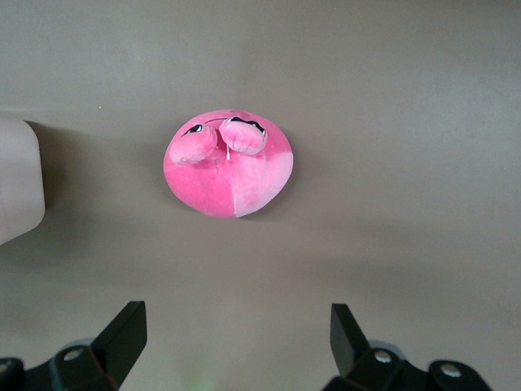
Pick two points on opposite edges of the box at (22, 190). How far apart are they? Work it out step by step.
Physical size ~ 17.7 cm
Edge pixels: (22, 120), (22, 234)
Size in pixels = 234 - 120 = 114 px
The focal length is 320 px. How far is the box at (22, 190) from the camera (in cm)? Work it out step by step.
Depth = focal length * physical size / size in pixels = 320 * 17.7 / 114 = 49.7 cm
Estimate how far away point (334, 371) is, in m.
0.615
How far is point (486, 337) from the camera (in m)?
0.589
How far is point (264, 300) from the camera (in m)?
0.589
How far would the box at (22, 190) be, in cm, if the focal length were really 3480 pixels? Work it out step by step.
Depth = focal length * physical size / size in pixels = 3480 * 17.7 / 114 = 540.3 cm
